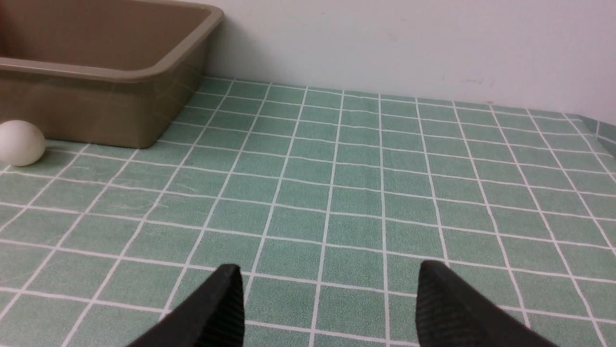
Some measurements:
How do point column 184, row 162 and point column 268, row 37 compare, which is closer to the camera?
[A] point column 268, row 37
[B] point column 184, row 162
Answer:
B
